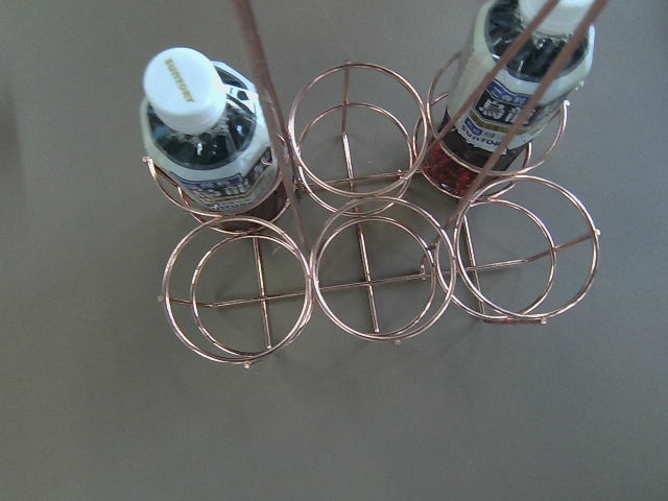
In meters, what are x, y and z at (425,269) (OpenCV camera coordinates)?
(0.076, 0.014, 0.404)

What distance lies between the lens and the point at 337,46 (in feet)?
1.418

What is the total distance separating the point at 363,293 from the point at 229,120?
21.5 centimetres

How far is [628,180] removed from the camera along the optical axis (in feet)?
1.369

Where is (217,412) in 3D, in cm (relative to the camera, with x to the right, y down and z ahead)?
(-9.3, 12.7, 38.6)

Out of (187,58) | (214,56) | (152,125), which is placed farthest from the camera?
(214,56)

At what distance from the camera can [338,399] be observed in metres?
0.388

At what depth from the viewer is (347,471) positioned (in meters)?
0.380

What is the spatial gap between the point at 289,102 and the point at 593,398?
352 millimetres

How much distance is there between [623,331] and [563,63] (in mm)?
263

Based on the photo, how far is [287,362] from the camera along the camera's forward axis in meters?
0.392

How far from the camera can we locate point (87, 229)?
1.333 feet

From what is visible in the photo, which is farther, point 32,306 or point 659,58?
point 659,58

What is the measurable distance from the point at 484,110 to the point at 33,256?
0.368 metres

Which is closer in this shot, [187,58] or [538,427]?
[187,58]

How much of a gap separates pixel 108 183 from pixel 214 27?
16.7cm

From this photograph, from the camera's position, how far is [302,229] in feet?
1.315

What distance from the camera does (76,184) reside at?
16.20 inches

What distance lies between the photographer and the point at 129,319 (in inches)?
15.59

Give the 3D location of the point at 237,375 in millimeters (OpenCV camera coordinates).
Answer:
(-78, 98, 390)

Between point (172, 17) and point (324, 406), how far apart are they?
1.195ft

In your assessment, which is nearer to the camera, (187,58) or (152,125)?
(187,58)

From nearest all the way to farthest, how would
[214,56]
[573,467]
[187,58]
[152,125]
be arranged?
1. [187,58]
2. [152,125]
3. [573,467]
4. [214,56]
